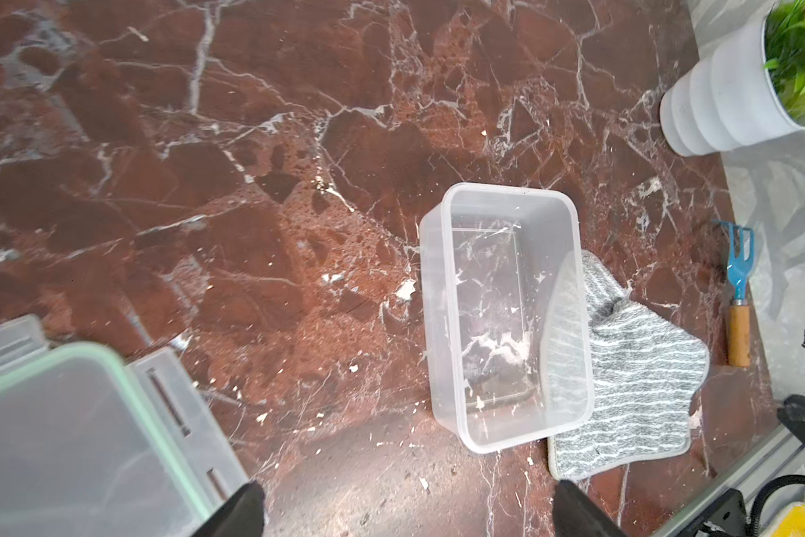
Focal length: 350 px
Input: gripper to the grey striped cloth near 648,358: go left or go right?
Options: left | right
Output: right
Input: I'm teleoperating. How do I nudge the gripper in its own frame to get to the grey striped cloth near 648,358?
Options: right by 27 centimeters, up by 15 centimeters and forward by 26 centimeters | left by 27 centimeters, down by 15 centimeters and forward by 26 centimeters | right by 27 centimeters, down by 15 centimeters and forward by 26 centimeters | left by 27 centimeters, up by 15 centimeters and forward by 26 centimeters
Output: right by 27 centimeters, down by 15 centimeters and forward by 26 centimeters
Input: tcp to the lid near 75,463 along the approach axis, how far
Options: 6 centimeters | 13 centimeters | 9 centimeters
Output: 9 centimeters
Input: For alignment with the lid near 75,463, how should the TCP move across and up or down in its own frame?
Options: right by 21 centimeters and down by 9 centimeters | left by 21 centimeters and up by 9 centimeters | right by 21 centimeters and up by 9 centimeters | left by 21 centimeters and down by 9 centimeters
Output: left by 21 centimeters and down by 9 centimeters
